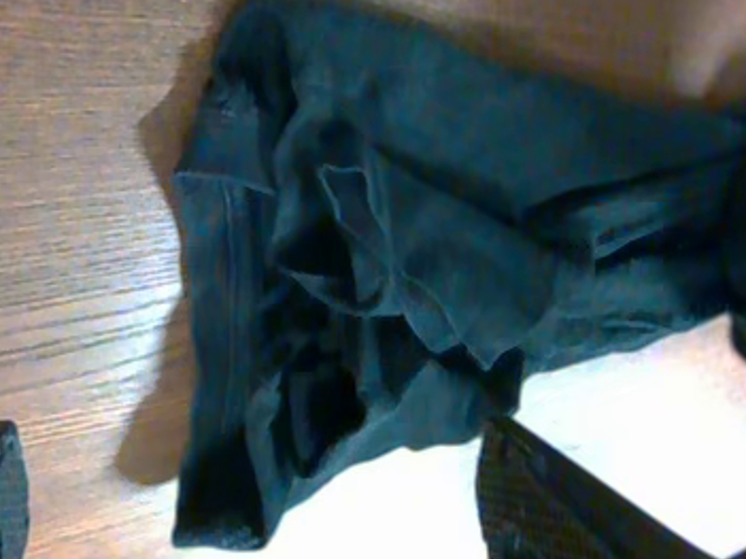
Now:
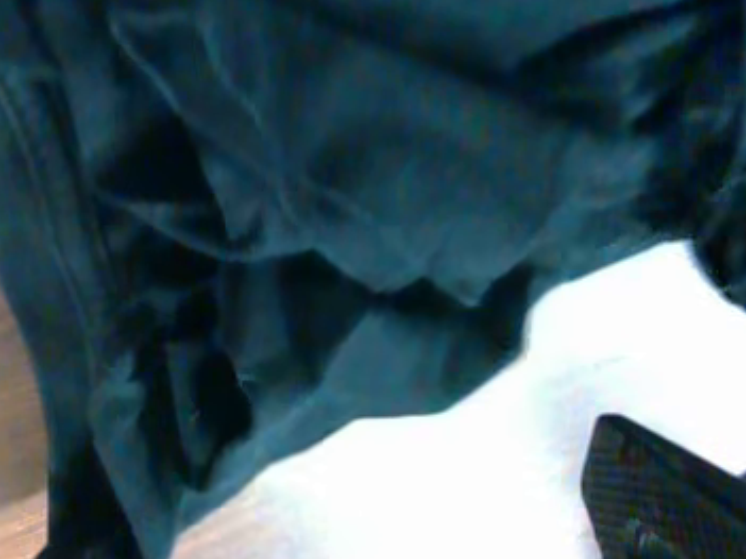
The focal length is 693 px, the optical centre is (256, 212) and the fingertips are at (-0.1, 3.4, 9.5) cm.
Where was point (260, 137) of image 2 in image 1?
[384, 241]
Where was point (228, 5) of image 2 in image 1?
[373, 162]
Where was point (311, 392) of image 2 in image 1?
[392, 409]
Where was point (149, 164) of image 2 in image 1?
[309, 251]
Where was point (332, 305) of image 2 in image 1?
[405, 355]
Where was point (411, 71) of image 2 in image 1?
[463, 210]
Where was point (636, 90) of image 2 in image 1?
[601, 238]
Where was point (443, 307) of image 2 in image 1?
[469, 368]
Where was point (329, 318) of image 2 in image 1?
[403, 363]
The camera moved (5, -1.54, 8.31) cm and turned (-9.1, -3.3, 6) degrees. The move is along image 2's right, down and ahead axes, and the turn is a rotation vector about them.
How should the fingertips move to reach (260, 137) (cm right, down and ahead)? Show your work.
Match in image 1: (384, 241)
Lens distortion: small
Without the rotation = (384, 241) rotated by (9.1, 3.3, -6) degrees = (423, 114)
Parallax in x = 423 − 260 = 163 px
Pixels from centre = 423 − 256 = 167 px
Depth = (focal length × move right − pixels from centre × move ahead) ÷ parallax = (693 × 5 − 167 × 8.31) ÷ 163 = (3465 − 1387.77) ÷ 163 = 2077.23 ÷ 163 = 12.7 cm
Right of the camera = (x − centre x) × depth ÷ focal length = (260 − 256) × 12.7 ÷ 693 = 0.1 cm
Down from the camera = (y − centre y) × depth ÷ focal length = (137 − 212) × 12.7 ÷ 693 = -1.4 cm
From the fingertips = (right, down, depth) − fingertips = (0.1, -1.4, 12.7) − (-0.1, 3.4, 9.5) = (0.2, -4.8, 3.2) cm
Between the fingers? no
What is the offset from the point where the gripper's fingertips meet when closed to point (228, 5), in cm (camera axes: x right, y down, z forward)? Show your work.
Match in image 1: (373, 162)
Lens distortion: small
Without the rotation = (373, 162) rotated by (9.1, 3.3, -6) degrees = (406, 33)
Parallax in x = 406 − 228 = 178 px
Pixels from centre = 406 − 256 = 150 px
Depth = (focal length × move right − pixels from centre × move ahead) ÷ parallax = (693 × 5 − 150 × 8.31) ÷ 178 = (3465 − 1246.5) ÷ 178 = 2218.5 ÷ 178 = 12.5 cm
Right of the camera = (x − centre x) × depth ÷ focal length = (228 − 256) × 12.5 ÷ 693 = -0.5 cm
Down from the camera = (y − centre y) × depth ÷ focal length = (5 − 212) × 12.5 ÷ 693 = -3.7 cm
From the fingertips = (right, down, depth) − fingertips = (-0.5, -3.7, 12.5) − (-0.1, 3.4, 9.5) = (-0.4, -7.1, 3.0) cm
Between the fingers? no
